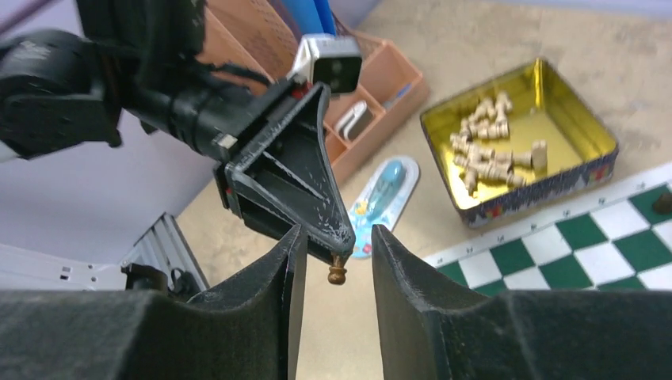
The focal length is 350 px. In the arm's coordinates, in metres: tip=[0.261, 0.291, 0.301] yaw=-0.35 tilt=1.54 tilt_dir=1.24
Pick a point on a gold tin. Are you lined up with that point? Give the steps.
Gold tin: pixel (551, 116)
Where the gripper would land if lowered straight down: (467, 356)
Gap right in the picture ~ 0.166 m
Gap up in the picture ~ 0.267 m
Picture right, in the arm's axes = (cos(yaw), sin(yaw)) = (cos(-0.35), sin(-0.35)) = (0.939, -0.343)
Picture up, in the arm's axes = (-sin(yaw), cos(yaw)) = (0.343, 0.939)
Move = gap right * picture right + gap up * picture up = 0.166 * (0.939, -0.343) + 0.267 * (0.343, 0.939) = (0.247, 0.194) m
New position = tip + move = (0.261, 0.291) + (0.247, 0.194) = (0.508, 0.485) m
Distance to move = sqrt(0.247**2 + 0.194**2) = 0.314 m
Lined up (within 0.02 m)? 0.314 >= 0.02, so no
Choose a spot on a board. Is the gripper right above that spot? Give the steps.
Board: pixel (593, 243)
Where the gripper would land if lowered straight down: (467, 356)
Gap right in the picture ~ 0.148 m
Gap up in the picture ~ 0.092 m
Picture right, in the arm's axes = (cos(yaw), sin(yaw)) = (cos(-0.35), sin(-0.35)) = (0.939, -0.343)
Picture up, in the arm's axes = (-sin(yaw), cos(yaw)) = (0.343, 0.939)
Move = gap right * picture right + gap up * picture up = 0.148 * (0.939, -0.343) + 0.092 * (0.343, 0.939) = (0.171, 0.036) m
New position = tip + move = (0.261, 0.291) + (0.171, 0.036) = (0.432, 0.327) m
Distance to move = sqrt(0.171**2 + 0.036**2) = 0.175 m
Lined up (within 0.02 m)? 0.175 >= 0.02, so no
